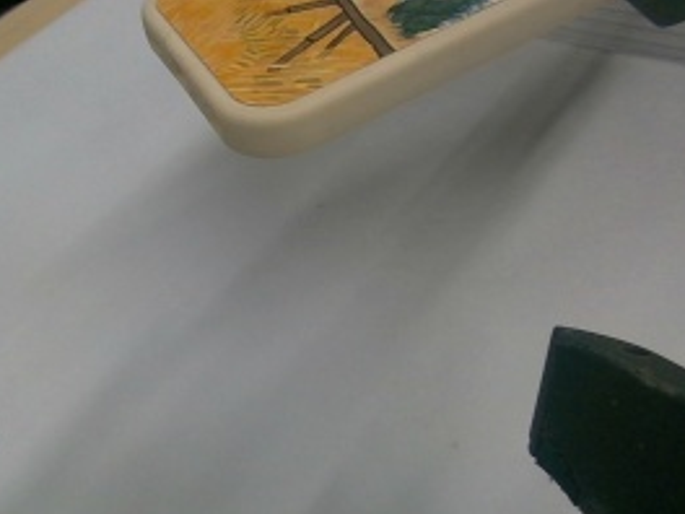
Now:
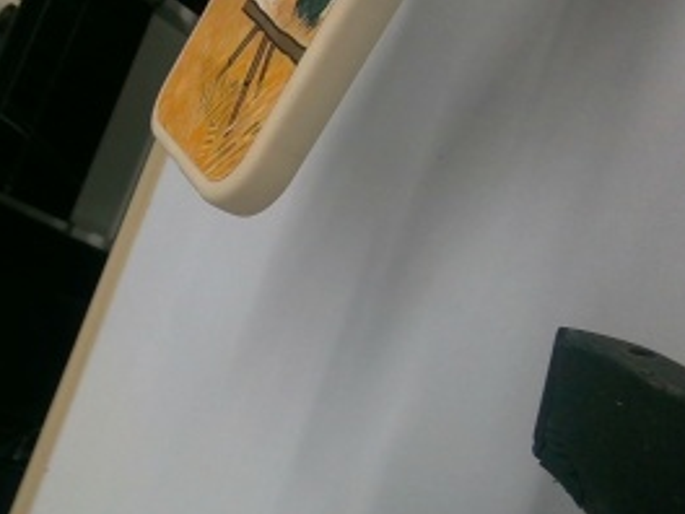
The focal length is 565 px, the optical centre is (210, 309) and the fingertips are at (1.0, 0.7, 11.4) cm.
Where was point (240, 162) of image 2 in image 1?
[285, 102]
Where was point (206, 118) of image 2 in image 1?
[242, 41]
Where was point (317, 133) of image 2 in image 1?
[360, 124]
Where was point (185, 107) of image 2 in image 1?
[208, 17]
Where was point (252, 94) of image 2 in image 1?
[316, 53]
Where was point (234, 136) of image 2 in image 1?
[282, 76]
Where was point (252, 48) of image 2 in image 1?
[324, 14]
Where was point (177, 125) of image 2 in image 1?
[192, 27]
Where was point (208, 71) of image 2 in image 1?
[254, 2]
